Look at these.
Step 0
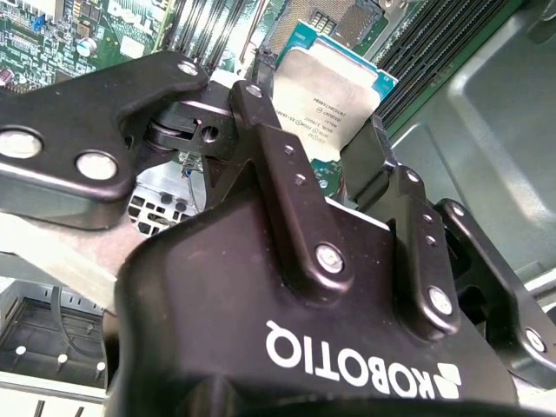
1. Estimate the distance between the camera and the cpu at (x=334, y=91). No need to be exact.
In this image, the depth of the cpu at (x=334, y=91) is roughly 13 cm.
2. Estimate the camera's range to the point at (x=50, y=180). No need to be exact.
Seen from the camera, the point at (x=50, y=180) lies at a depth of 5 cm.
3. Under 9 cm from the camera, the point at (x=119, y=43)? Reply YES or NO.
NO
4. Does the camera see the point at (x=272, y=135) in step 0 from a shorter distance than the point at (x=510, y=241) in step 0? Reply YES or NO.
YES
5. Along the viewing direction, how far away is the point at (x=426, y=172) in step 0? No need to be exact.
The range from the camera to the point at (x=426, y=172) in step 0 is 21 cm.
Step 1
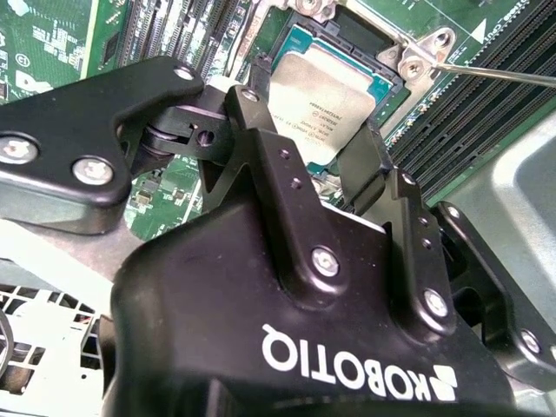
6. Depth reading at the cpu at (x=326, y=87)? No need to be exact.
Measured from the camera, the cpu at (x=326, y=87) is 13 cm away.
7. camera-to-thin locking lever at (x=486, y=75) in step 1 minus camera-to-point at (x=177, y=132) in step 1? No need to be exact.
Relative to the camera, the thin locking lever at (x=486, y=75) in step 1 is deeper than the point at (x=177, y=132) in step 1 by 3 cm.
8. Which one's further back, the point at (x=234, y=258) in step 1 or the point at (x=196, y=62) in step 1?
Out of the point at (x=234, y=258) in step 1 and the point at (x=196, y=62) in step 1, the one further from the camera is the point at (x=196, y=62) in step 1.
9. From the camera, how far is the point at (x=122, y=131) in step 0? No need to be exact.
Measured from the camera, the point at (x=122, y=131) in step 0 is 7 cm away.
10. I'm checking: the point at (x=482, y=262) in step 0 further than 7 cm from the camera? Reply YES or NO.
YES
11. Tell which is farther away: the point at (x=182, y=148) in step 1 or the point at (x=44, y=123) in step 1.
Comparing how far the point at (x=182, y=148) in step 1 and the point at (x=44, y=123) in step 1 are from the camera, the farther is the point at (x=182, y=148) in step 1.
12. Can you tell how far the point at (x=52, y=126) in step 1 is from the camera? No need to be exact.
The distance from the camera to the point at (x=52, y=126) in step 1 is 6 cm.
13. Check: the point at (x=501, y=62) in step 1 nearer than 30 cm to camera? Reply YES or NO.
YES
